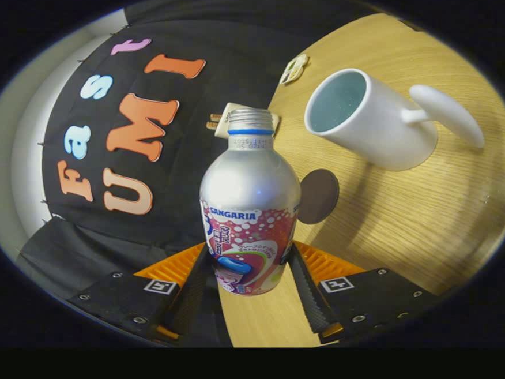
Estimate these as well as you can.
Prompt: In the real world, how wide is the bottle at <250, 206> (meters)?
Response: Roughly 0.056 m

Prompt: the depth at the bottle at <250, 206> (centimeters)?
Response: Roughly 9.3 cm

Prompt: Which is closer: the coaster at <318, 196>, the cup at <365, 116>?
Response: The cup

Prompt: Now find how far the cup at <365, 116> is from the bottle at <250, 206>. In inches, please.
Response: Roughly 3.1 in

